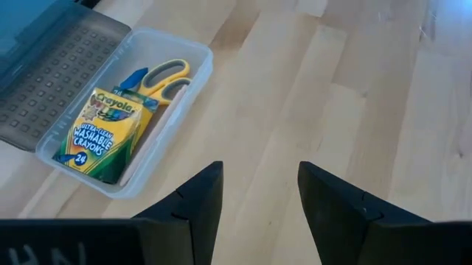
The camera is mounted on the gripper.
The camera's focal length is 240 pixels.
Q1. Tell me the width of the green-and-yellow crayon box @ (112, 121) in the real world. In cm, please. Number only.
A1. 7.6

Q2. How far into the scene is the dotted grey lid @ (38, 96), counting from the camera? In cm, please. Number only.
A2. 33.9

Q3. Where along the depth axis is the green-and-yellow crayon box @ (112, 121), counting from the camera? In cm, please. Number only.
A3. 27.9

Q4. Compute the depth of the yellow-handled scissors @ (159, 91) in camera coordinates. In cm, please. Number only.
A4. 32.3

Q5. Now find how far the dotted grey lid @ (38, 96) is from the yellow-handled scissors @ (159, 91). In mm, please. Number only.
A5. 180

